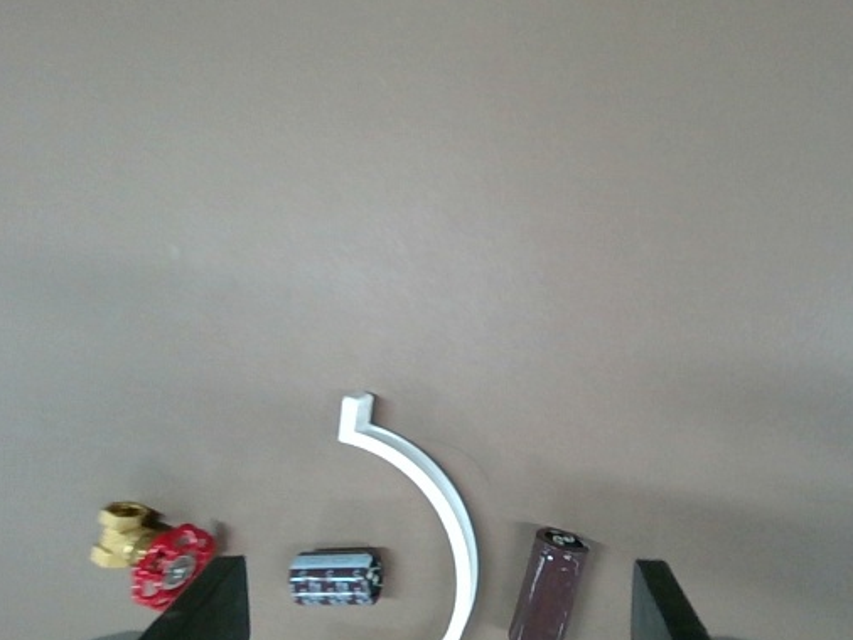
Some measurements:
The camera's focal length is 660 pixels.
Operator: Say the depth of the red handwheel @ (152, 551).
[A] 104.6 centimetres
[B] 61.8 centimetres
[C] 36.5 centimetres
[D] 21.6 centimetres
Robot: C
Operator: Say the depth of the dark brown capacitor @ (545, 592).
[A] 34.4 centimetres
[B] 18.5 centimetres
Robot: A
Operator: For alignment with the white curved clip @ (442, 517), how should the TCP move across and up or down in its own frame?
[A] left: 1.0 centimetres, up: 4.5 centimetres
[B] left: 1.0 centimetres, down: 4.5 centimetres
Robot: B
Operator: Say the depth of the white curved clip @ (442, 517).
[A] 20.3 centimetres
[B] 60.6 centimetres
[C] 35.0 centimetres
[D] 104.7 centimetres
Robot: C
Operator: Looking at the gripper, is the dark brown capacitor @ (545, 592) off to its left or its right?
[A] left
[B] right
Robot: B
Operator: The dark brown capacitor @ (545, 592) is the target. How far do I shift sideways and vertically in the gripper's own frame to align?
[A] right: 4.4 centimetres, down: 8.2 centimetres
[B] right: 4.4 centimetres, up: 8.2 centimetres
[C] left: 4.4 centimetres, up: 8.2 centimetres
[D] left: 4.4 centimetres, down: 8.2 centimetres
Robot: A
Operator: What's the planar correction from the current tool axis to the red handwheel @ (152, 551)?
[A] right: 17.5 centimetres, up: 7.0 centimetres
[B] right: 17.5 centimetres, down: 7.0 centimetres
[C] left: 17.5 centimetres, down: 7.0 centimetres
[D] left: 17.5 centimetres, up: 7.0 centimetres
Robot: C
